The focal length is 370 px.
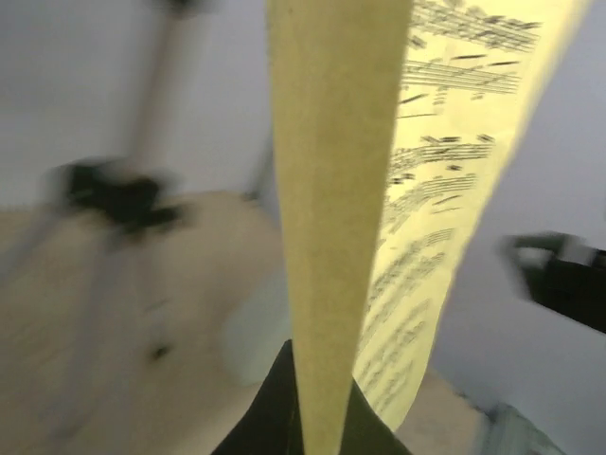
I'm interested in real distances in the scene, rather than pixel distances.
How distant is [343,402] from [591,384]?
782 millimetres

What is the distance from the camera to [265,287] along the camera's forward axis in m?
0.486

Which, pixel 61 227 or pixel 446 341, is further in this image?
pixel 446 341

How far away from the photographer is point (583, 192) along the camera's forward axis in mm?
593

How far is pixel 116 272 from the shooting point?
0.538 metres

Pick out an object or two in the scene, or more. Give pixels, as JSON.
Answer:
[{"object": "sheet", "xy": [341, 190]}]

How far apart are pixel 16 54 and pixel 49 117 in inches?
3.46

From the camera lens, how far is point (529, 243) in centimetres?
29.4

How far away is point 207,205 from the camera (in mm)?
800

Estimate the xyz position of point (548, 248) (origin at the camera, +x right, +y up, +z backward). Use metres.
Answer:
(0.197, -0.016, -0.295)

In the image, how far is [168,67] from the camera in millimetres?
587

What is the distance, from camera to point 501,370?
69.6cm

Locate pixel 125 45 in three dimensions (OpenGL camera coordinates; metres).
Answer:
(-0.254, 0.259, -0.520)

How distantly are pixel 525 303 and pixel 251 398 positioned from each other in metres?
0.508

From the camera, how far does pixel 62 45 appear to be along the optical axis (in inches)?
18.27

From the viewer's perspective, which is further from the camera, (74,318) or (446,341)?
(446,341)

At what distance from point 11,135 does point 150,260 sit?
0.248m

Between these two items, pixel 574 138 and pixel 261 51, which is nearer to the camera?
pixel 574 138
